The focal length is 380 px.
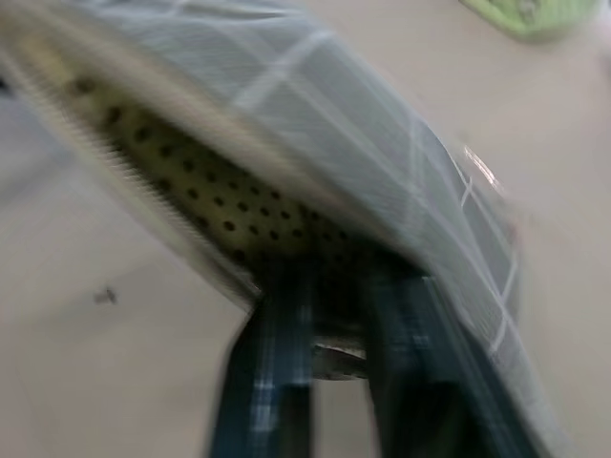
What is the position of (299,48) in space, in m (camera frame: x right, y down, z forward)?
(0.000, -0.040, 0.083)

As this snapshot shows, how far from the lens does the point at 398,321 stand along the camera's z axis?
0.207ft

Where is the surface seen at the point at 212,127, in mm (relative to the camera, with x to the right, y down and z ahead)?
(-15, -17, 62)

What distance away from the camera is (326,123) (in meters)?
0.073

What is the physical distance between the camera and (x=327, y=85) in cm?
8.2

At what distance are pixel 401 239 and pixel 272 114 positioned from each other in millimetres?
34

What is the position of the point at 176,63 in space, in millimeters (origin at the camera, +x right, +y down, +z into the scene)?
(-20, -26, 59)

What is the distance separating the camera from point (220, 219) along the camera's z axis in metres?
0.082

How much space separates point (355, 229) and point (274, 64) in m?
0.036

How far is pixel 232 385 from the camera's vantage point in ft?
0.199

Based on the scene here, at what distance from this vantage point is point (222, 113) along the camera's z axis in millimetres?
61

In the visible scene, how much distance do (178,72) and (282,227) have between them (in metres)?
0.040

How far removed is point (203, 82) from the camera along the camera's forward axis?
0.198 ft

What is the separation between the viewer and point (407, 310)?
64 millimetres

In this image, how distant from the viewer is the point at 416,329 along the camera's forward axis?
62 mm

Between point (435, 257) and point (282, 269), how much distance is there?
32mm

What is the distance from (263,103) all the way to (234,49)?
13 mm
